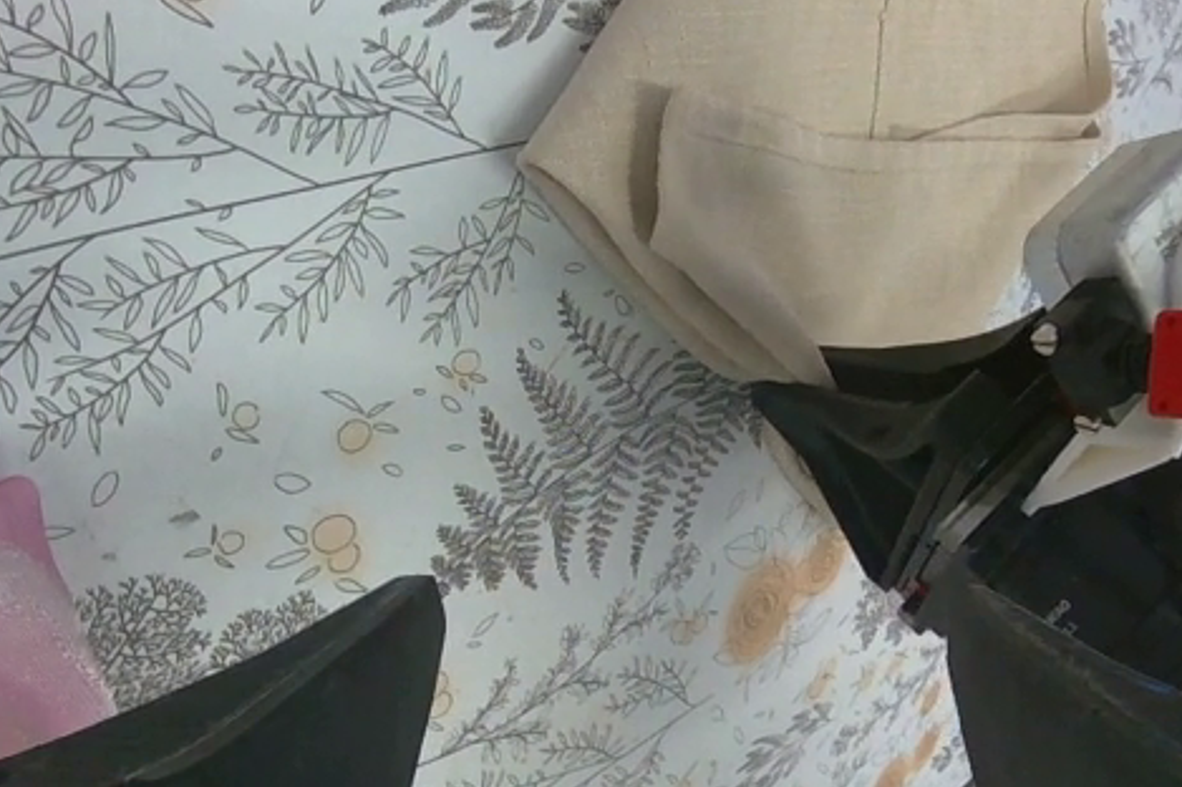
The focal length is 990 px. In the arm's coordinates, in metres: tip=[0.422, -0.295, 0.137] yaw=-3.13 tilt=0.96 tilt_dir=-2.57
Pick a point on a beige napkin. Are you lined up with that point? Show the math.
Beige napkin: at (810, 145)
Where the gripper would land if it went straight down: (289, 424)
Offset right in the picture ≈ 0.172 m
Offset up in the picture ≈ 0.047 m
Picture right, in the arm's axes = (cos(yaw), sin(yaw)) = (cos(-3.13), sin(-3.13)) = (-1.000, -0.012)
Picture up, in the arm's axes = (-sin(yaw), cos(yaw)) = (0.012, -1.000)
Move = offset right · picture right + offset up · picture up = 0.172 · (-1.000, -0.012) + 0.047 · (0.012, -1.000) = (-0.171, -0.049) m
Goal = tip + move = (0.422, -0.295) + (-0.171, -0.049) = (0.251, -0.344) m
Distance to move = √((-0.171)² + (-0.049)²) = 0.178 m
Lined up (within 0.02 m)? 0.178 ≥ 0.02, so no
